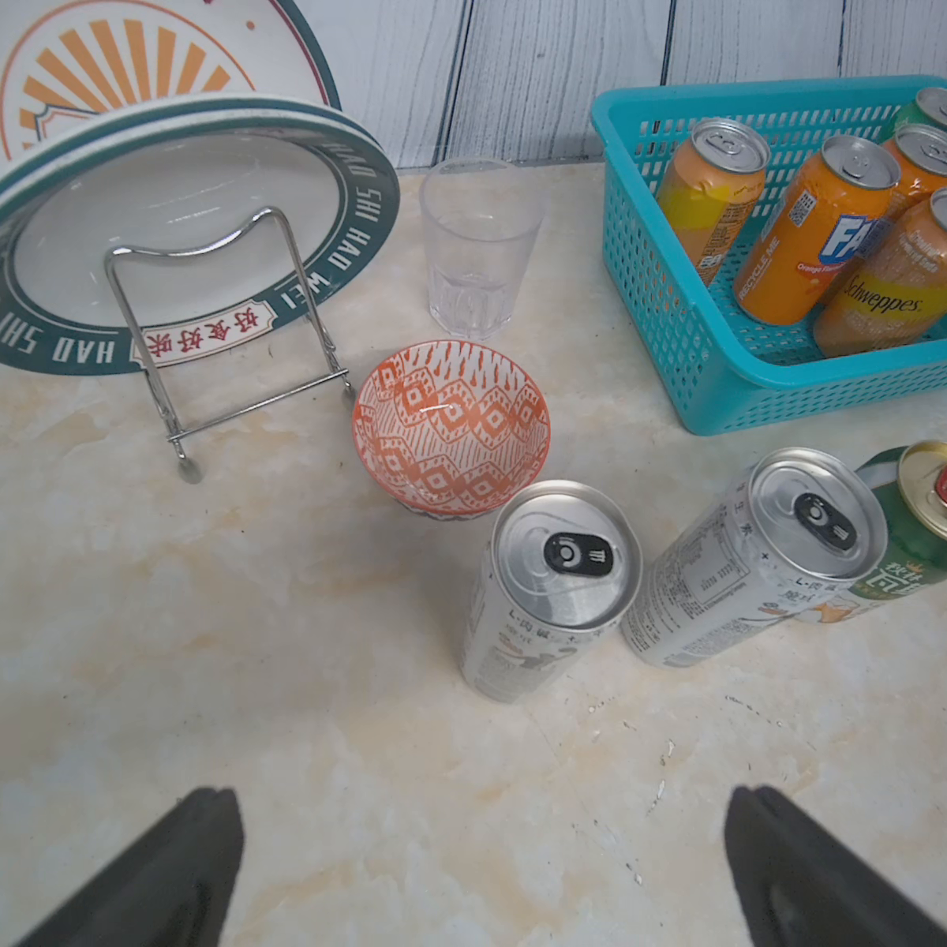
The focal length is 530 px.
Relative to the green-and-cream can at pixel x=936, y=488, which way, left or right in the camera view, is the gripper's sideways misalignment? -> left
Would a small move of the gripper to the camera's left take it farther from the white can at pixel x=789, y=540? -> yes
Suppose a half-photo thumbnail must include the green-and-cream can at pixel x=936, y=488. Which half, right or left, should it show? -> right
